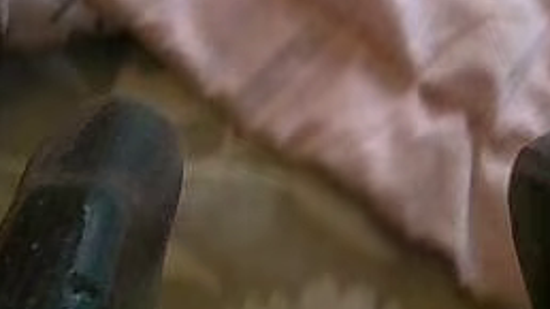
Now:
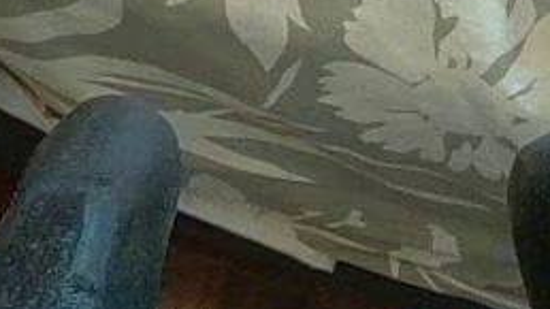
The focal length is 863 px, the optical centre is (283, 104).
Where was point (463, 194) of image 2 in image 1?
out of view
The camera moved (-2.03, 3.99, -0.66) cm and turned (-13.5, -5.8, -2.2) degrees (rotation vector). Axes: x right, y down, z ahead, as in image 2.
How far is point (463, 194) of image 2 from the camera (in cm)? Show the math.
In image 1: out of view, so can't triangulate
Depth ≈ 38.7 cm
